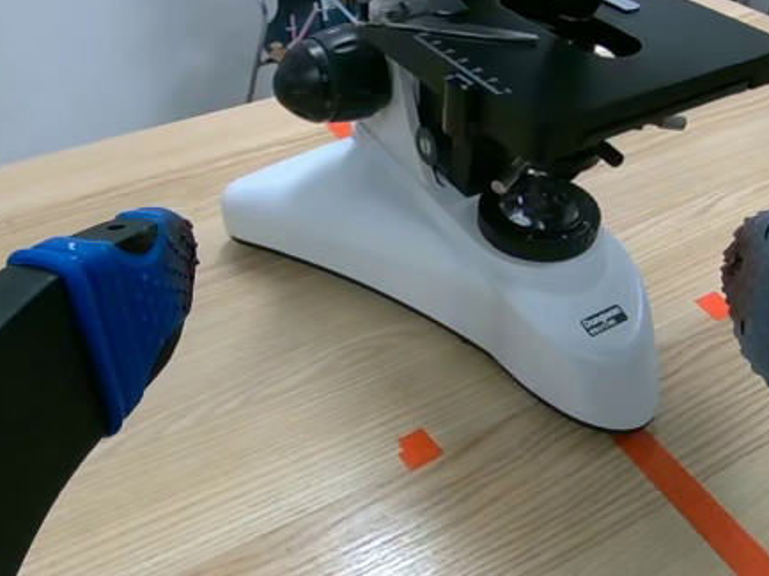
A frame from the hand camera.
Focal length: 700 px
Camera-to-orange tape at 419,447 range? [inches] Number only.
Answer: 13.9
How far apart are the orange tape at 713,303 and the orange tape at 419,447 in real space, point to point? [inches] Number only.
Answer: 8.3
